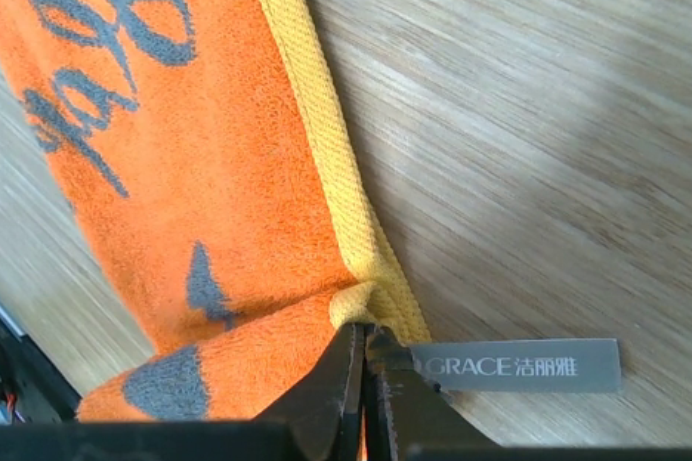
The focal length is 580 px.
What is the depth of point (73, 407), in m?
0.372
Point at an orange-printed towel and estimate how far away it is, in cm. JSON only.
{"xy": [153, 40], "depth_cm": 16.6}
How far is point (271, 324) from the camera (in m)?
0.163
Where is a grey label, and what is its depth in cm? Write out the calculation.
Pixel: (527, 365)
Endpoints: (516, 342), (516, 390)
Size in the image = 390 − 342 = 48 px
True size ≈ 1.2 cm
Depth = focal length × true size ÷ size in the image = 580 × 1.2 ÷ 48 = 14.5 cm
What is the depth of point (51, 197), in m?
0.287
